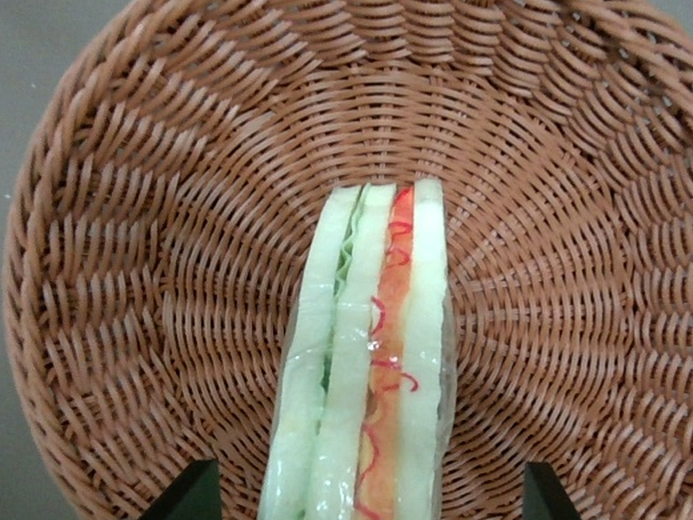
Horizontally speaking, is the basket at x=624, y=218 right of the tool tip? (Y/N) Y
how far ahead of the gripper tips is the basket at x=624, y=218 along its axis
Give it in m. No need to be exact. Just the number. 0.07
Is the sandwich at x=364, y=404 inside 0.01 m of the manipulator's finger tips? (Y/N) N
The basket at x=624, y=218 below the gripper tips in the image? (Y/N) N
